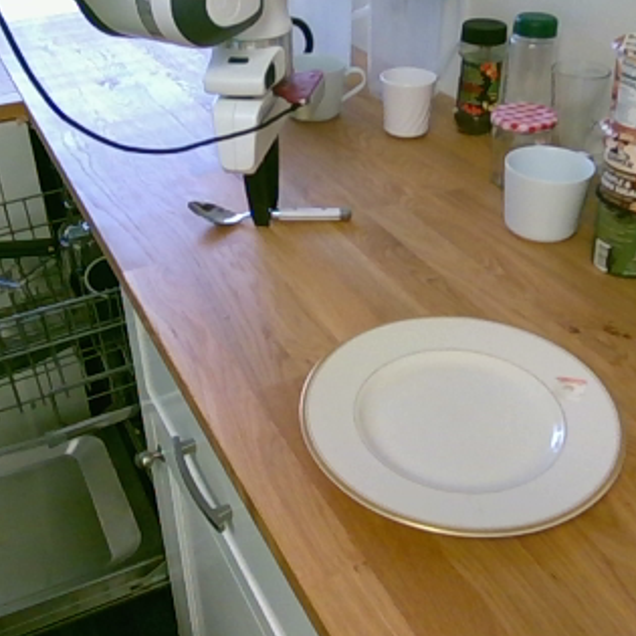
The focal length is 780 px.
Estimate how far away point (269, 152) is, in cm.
93.0
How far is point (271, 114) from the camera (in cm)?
86.4
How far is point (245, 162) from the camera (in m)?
0.804
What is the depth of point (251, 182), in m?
0.882
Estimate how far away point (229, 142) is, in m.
0.797
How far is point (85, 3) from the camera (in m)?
0.764
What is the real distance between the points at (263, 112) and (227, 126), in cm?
6.5
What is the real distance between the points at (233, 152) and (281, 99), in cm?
13.5
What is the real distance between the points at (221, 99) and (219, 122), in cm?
2.3
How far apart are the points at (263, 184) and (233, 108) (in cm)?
11.7
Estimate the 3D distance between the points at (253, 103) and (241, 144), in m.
0.042
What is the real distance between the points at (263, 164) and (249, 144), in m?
0.078
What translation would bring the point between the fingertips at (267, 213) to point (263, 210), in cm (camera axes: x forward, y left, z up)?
-4.0, 0.1, -0.1
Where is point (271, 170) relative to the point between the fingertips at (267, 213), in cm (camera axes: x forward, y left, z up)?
-0.4, -0.5, 5.1
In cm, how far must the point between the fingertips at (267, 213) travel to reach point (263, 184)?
7.0
